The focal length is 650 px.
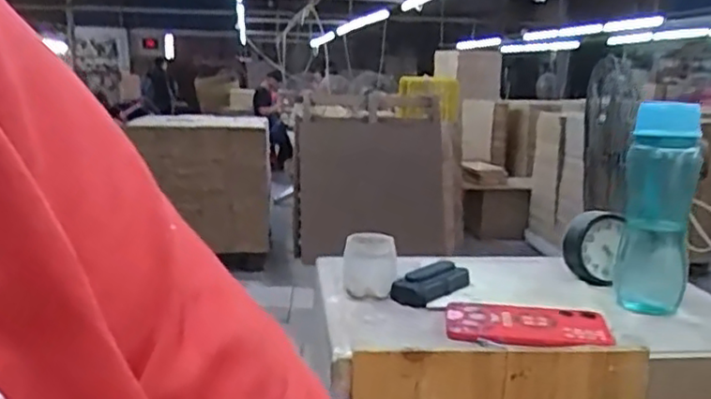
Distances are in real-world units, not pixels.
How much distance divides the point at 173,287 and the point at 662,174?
0.71 metres

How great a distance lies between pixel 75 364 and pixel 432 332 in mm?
559

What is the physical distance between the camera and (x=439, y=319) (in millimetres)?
707

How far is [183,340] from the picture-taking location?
191mm

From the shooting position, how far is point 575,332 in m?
0.66

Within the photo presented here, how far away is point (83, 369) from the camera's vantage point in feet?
0.52

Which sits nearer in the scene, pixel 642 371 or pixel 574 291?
pixel 642 371

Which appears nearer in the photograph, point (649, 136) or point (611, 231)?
point (649, 136)

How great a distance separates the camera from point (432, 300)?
2.480 ft

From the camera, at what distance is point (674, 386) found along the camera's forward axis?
66.1cm

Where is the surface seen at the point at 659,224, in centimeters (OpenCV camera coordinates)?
(37.0, 3.0, 79.3)

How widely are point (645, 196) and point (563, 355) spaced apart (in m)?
0.29

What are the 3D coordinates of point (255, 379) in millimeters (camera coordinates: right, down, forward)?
(-31, 56, 204)

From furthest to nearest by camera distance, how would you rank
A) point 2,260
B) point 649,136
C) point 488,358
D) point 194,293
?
point 649,136
point 488,358
point 194,293
point 2,260

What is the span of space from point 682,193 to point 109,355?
75.2 centimetres

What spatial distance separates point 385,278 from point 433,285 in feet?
0.47

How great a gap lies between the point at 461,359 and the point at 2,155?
20.42 inches

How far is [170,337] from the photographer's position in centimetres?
18.9

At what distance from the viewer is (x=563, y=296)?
2.780 ft

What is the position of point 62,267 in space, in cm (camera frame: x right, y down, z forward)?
(-7.0, 1.6, 15.7)

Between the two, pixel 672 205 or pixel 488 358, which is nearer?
pixel 488 358

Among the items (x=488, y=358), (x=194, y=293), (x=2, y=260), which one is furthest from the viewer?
(x=488, y=358)

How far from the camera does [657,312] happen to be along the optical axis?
0.76 m
